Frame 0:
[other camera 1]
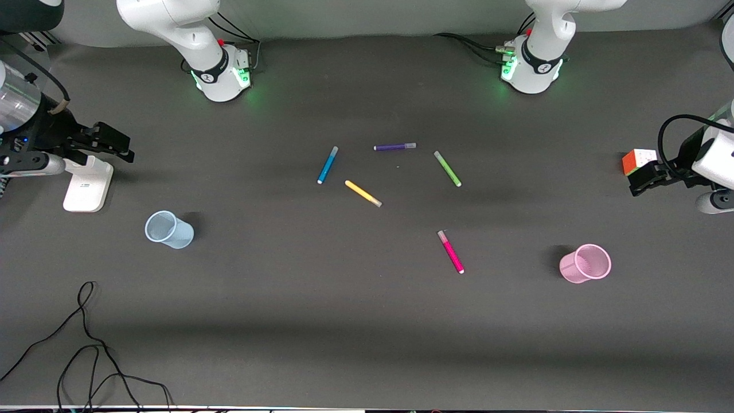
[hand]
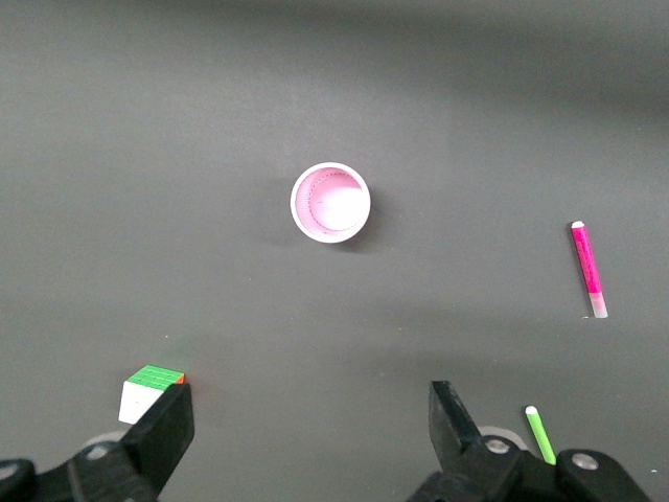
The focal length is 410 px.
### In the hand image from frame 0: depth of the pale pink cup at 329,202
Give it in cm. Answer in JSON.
{"answer_cm": 53.6}

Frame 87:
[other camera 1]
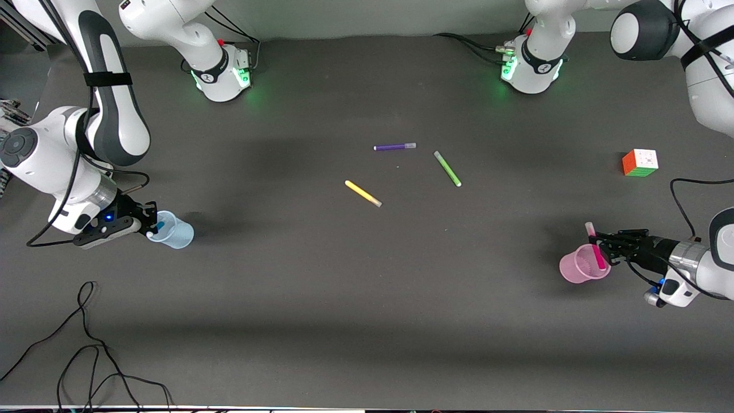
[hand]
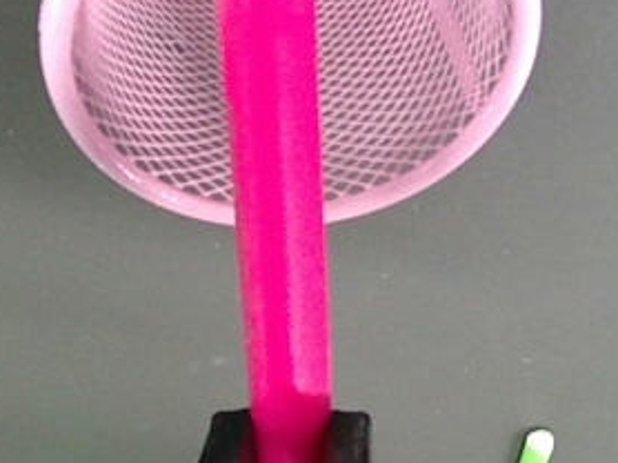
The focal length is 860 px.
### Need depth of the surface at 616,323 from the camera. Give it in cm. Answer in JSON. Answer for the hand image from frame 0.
{"answer_cm": 53.7}

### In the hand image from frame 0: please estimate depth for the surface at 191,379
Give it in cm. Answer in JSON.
{"answer_cm": 60.1}

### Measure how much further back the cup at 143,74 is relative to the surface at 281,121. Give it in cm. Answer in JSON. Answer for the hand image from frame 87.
{"answer_cm": 6.0}

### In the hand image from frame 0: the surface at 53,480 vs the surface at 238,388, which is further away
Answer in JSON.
{"answer": "surface at 238,388"}

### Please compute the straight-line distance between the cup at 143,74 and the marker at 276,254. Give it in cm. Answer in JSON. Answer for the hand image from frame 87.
{"answer_cm": 7.0}

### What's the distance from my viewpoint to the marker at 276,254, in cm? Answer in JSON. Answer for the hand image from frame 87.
{"answer_cm": 13.2}

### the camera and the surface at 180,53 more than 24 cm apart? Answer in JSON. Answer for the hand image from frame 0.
{"answer": true}

